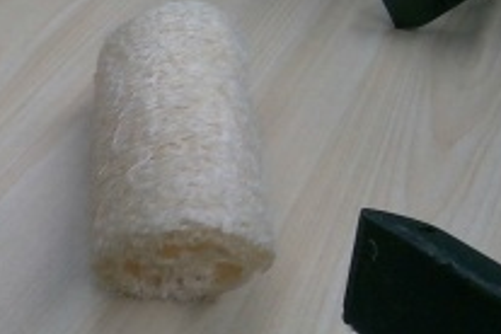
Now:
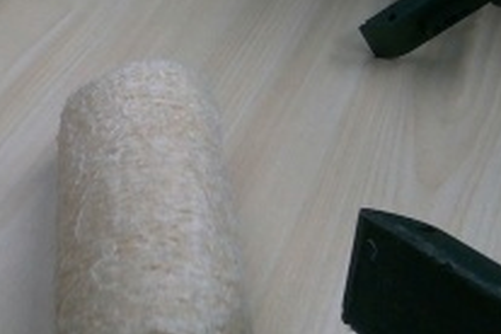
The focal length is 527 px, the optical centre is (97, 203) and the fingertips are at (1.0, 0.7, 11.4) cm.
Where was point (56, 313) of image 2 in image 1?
[92, 219]
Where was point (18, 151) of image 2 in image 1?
[54, 95]
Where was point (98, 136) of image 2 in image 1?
[135, 63]
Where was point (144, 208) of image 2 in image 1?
[178, 120]
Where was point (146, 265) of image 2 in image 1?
[179, 166]
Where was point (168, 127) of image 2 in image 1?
[201, 55]
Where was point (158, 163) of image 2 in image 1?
[191, 84]
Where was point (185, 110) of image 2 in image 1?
[216, 43]
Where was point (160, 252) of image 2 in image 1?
[193, 157]
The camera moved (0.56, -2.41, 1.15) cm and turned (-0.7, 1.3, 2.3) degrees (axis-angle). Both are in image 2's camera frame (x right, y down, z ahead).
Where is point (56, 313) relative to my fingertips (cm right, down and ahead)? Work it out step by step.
Same point in image 1: (92, 219)
Lens distortion: small
Corrected for the turn = (92, 219) rotated by (0.7, -1.3, -2.3) degrees = (81, 213)
Disparity in y = 213 - 313 = -100 px
Pixels from centre = 213 - 203 = 10 px
Depth = (focal length * move down - pixels from centre * move ahead) / disparity = (527 * (-2.41) - 10 * 1.15) / (-100) = (-1270.07 - 11.5) / (-100) = -1281.57 / (-100) = 12.8 cm
Right of the camera = (x - centre x) * depth / focal length = (56 - 97) * 12.8 / 527 = -1.0 cm
Down from the camera = (y - centre y) * depth / focal length = (313 - 203) * 12.8 / 527 = 2.7 cm
From the fingertips = (right, down, depth) - fingertips = (-1.0, 2.7, 12.8) - (1.0, 0.7, 11.4) = (-2.0, 2.0, 1.4) cm
Between the fingers? no
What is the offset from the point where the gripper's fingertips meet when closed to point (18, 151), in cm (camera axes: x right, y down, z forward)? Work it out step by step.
Same point in image 1: (54, 95)
Lens distortion: small
Corrected for the turn = (54, 95) rotated by (0.7, -1.3, -2.3) degrees = (37, 90)
Disparity in y = 90 - 151 = -61 px
Pixels from centre = 90 - 203 = -113 px
Depth = (focal length * move down - pixels from centre * move ahead) / disparity = (527 * (-2.41) - (-113) * 1.15) / (-61) = (-1270.07 - (-129.95)) / (-61) = -1140.12 / (-61) = 18.7 cm
Right of the camera = (x - centre x) * depth / focal length = (18 - 97) * 18.7 / 527 = -2.8 cm
Down from the camera = (y - centre y) * depth / focal length = (151 - 203) * 18.7 / 527 = -1.8 cm
From the fingertips = (right, down, depth) - fingertips = (-2.8, -1.8, 18.7) - (1.0, 0.7, 11.4) = (-3.8, -2.5, 7.3) cm
Between the fingers? no
